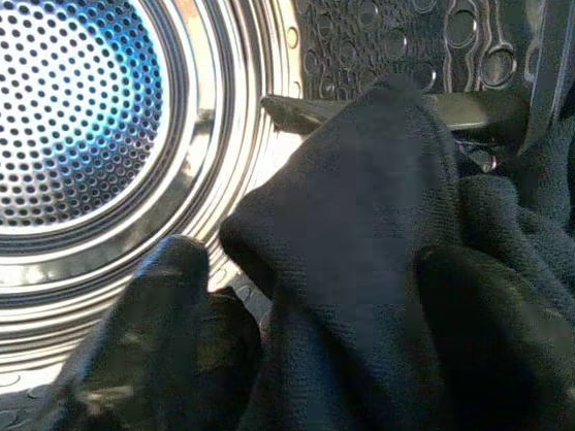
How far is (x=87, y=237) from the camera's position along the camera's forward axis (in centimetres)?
46.9

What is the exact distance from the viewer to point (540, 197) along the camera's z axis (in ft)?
0.362

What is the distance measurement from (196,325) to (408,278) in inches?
1.87

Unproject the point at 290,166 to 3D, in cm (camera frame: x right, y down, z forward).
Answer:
(0.1, -1.2, 10.4)

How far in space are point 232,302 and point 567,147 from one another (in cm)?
10.0

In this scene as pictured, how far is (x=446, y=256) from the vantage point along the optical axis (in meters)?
0.090

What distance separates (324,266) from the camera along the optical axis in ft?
0.282

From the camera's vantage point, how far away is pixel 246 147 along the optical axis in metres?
0.505

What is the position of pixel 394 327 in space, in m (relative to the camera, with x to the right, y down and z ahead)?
(0.022, 0.023, 0.086)

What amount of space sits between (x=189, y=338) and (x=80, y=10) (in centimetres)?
46.0

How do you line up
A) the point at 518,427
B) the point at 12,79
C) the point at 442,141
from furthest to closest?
the point at 12,79 → the point at 442,141 → the point at 518,427

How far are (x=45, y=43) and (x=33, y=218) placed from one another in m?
0.183

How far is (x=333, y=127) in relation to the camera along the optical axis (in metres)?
0.111

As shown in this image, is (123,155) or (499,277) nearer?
(499,277)

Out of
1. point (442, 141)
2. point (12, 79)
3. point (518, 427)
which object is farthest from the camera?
point (12, 79)

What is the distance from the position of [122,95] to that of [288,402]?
0.483 metres

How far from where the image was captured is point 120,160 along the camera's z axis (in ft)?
1.577

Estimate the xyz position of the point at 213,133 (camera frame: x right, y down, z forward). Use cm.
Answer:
(-9.1, -9.9, 50.3)

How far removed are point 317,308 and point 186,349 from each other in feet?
0.084

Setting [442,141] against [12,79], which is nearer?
[442,141]

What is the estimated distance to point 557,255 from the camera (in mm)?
93

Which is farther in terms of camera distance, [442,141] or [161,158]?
[161,158]

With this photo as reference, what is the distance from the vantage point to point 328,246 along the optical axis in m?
0.089
